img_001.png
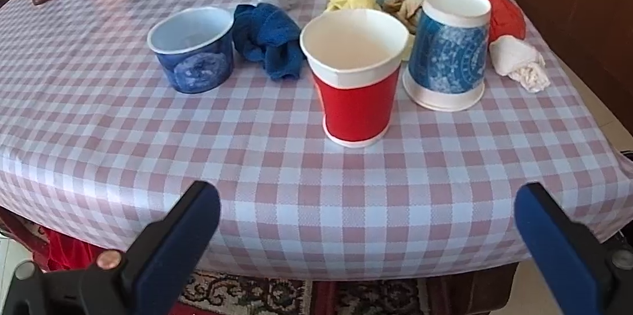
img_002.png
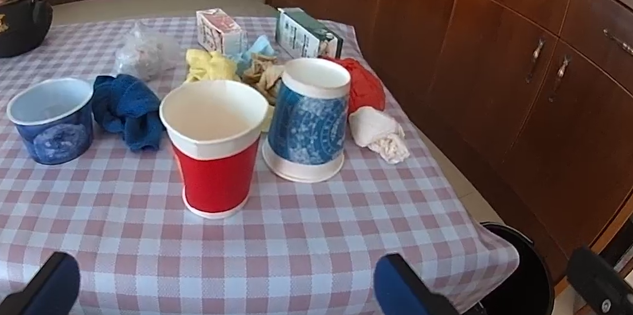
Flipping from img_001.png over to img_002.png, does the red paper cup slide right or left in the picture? Left.
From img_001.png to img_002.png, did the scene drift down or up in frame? Down.
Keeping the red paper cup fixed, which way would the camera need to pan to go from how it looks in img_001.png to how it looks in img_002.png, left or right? Right.
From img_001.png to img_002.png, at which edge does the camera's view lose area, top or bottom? Bottom.
